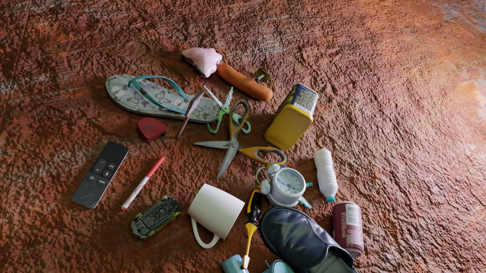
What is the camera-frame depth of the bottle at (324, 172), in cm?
85.8
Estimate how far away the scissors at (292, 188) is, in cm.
82.1
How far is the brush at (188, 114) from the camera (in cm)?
73.9
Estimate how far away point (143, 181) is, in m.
0.69
